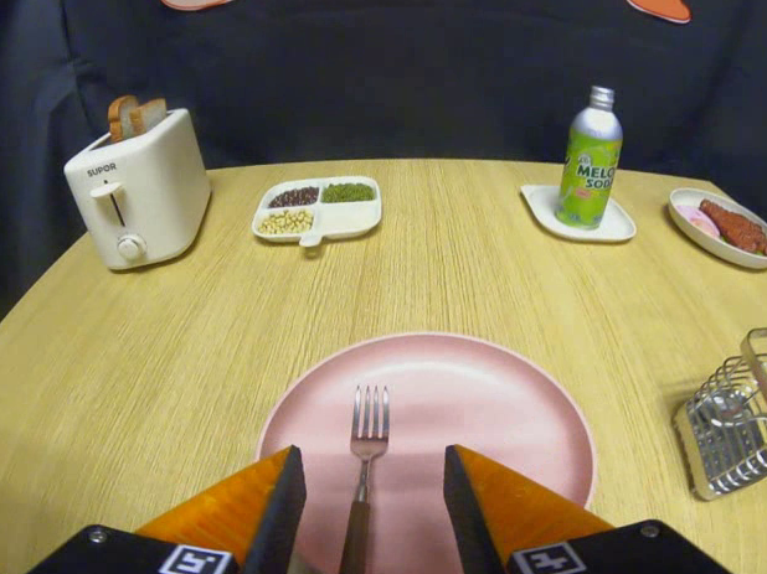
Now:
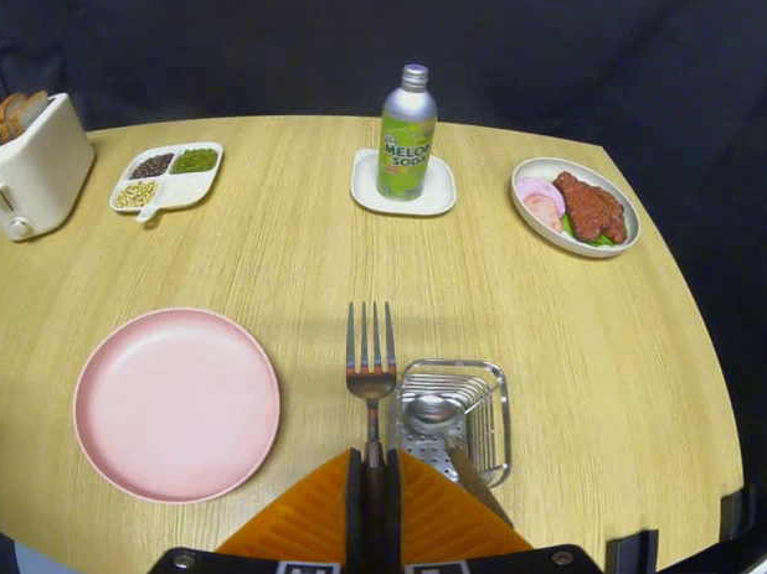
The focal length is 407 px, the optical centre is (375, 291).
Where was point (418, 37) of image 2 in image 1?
[542, 79]
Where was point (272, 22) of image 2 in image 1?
[399, 64]
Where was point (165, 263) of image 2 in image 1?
[348, 293]
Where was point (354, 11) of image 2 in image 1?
[481, 54]
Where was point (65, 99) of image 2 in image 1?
[185, 114]
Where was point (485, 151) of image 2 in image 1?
[628, 188]
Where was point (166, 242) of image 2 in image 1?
[341, 272]
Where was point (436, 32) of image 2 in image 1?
[556, 74]
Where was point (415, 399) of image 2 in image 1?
[708, 402]
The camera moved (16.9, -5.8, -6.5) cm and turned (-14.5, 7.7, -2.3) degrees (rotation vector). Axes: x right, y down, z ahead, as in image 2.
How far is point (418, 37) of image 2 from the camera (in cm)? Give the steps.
Match in image 1: (542, 79)
Lens distortion: too large to triangulate
Depth by eye: about 56.2 cm
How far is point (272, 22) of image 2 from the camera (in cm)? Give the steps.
Match in image 1: (399, 64)
Lens distortion: too large to triangulate
Depth by eye: about 53.6 cm
